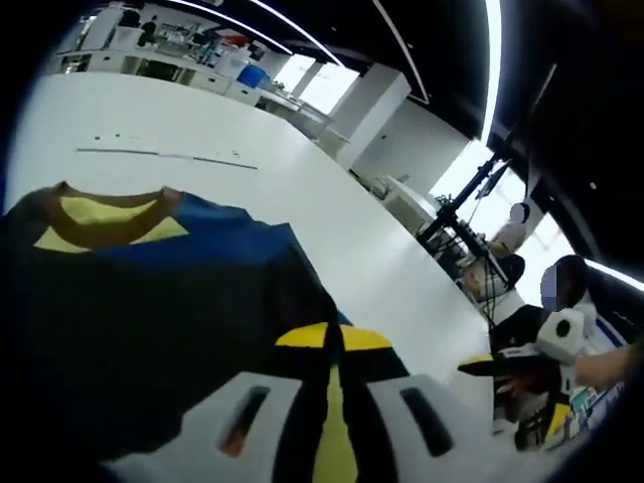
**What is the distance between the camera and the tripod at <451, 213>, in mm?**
Close to 736 mm.

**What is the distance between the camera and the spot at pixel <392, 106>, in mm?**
Close to 3931 mm.

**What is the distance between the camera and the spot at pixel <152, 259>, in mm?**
Close to 102 mm.

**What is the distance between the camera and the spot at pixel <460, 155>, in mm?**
Close to 3941 mm.

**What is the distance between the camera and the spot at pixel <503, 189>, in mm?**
Close to 3376 mm.

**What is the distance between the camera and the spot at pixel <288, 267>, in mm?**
Close to 180 mm.

